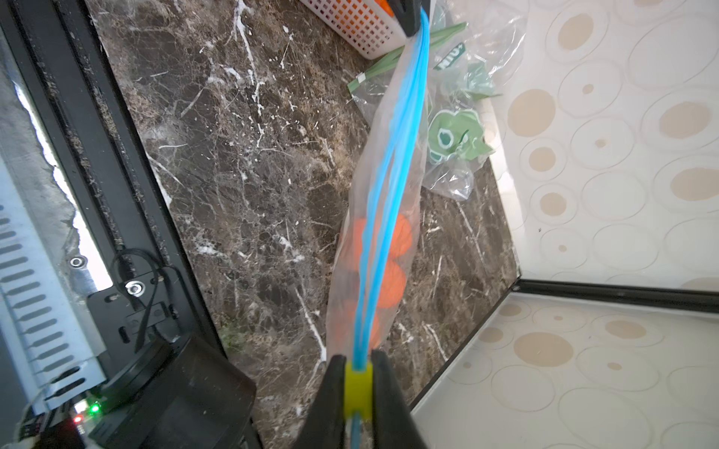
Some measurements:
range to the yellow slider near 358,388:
8 centimetres
